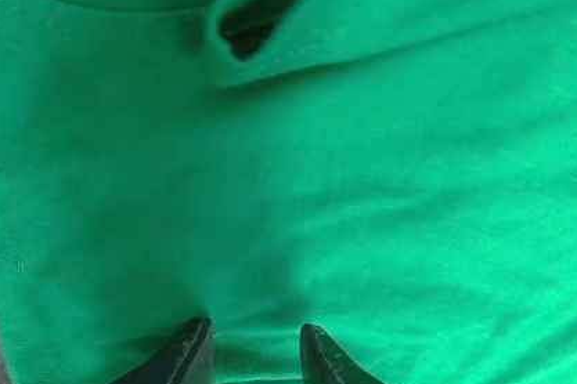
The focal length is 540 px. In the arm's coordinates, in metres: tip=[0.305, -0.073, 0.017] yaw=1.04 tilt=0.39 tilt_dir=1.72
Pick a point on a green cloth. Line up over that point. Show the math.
Green cloth: pixel (443, 170)
Where the gripper would land: (250, 325)
Gap right in the picture ≈ 0.052 m
Gap up in the picture ≈ 0.042 m
Picture right, in the arm's axes = (cos(yaw), sin(yaw)) = (cos(1.04), sin(1.04)) = (0.506, 0.862)
Picture up, in the arm's axes = (-sin(yaw), cos(yaw)) = (-0.862, 0.506)
Move = gap right · picture right + gap up · picture up = 0.052 · (0.506, 0.862) + 0.042 · (-0.862, 0.506) = (-0.010, 0.066) m
Target = tip + move = (0.305, -0.073) + (-0.010, 0.066) = (0.295, -0.007) m
Length of the move = √((-0.010)² + 0.066²) = 0.067 m
Lined up to begin with (within 0.02 m)? 0.067 ≥ 0.02, so no
